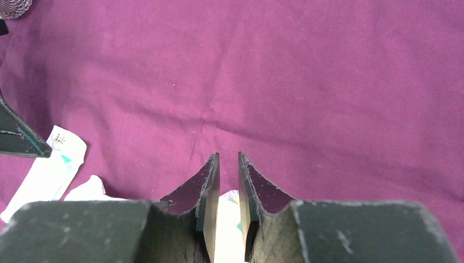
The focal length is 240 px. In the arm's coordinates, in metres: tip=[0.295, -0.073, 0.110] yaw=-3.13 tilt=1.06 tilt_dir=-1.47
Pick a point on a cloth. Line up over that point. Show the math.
Cloth: pixel (316, 84)
Going straight down, the gripper lands at: (245, 163)
Gap right in the picture ≈ 0.076 m
Gap up in the picture ≈ 0.080 m
Picture right, in the arm's axes = (cos(yaw), sin(yaw)) = (cos(-3.13), sin(-3.13)) = (-1.000, -0.012)
Picture up, in the arm's axes = (-sin(yaw), cos(yaw)) = (0.012, -1.000)
Move = gap right × picture right + gap up × picture up = 0.076 × (-1.000, -0.012) + 0.080 × (0.012, -1.000) = (-0.075, -0.081) m
New position = tip + move = (0.295, -0.073) + (-0.075, -0.081) = (0.220, -0.154) m
Distance to move = √((-0.075)² + (-0.081)²) = 0.110 m
Lined up before moving (within 0.02 m)? 0.110 ≥ 0.02, so no
